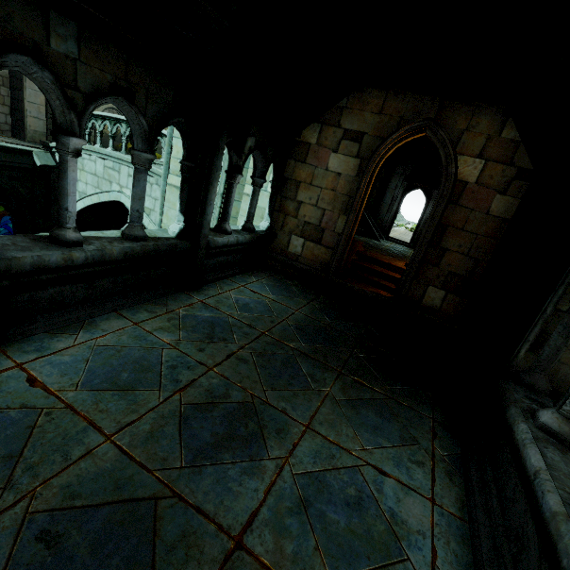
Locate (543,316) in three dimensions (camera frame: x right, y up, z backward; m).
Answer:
(2.89, -0.36, -3.37)

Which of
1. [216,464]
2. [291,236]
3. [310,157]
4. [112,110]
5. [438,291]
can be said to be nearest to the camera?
[216,464]

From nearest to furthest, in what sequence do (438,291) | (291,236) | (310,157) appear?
1. (438,291)
2. (310,157)
3. (291,236)

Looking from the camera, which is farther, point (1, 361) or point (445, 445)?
point (445, 445)

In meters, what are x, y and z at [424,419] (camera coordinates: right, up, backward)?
(1.87, -1.81, -4.02)

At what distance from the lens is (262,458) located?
2823mm

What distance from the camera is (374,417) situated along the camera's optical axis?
149 inches

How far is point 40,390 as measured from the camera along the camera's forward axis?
2859 mm

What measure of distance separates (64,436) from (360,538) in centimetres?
258

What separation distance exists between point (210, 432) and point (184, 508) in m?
0.72

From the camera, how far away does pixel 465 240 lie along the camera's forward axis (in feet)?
21.4

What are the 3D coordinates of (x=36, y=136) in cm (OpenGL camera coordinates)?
(-1062, 635, -1303)

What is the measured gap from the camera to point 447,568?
2.35 meters

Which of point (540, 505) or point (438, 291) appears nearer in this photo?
point (540, 505)

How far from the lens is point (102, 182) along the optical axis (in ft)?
37.5

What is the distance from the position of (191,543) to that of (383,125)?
7678 mm

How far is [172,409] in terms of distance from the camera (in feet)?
10.1

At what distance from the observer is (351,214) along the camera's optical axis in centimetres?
735

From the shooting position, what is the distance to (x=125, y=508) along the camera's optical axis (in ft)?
7.04

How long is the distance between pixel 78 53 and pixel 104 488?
4.04m

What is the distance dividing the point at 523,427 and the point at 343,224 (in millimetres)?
5652

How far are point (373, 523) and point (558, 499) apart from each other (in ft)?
4.40

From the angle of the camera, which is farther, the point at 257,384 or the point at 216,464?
the point at 257,384
